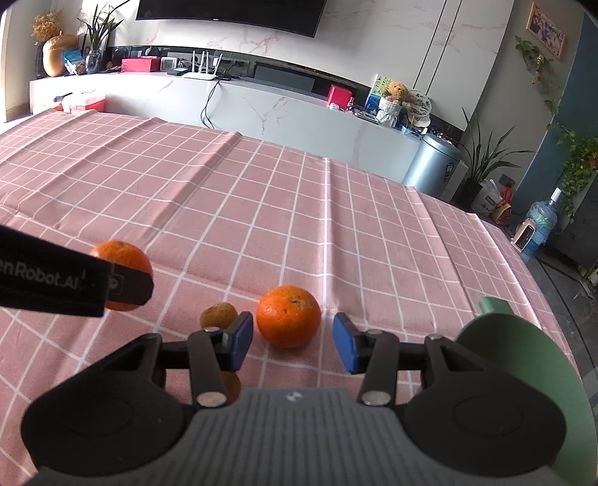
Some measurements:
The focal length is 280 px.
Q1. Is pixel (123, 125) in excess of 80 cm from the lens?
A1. no

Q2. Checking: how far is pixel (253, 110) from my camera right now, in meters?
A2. about 1.447 m

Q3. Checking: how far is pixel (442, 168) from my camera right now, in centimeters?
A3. about 130.8 cm

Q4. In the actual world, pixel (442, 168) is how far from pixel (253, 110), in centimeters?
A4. about 109.5 cm

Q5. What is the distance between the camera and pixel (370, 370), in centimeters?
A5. about 7.1 cm

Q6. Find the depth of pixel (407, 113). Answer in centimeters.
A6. about 152.6 cm

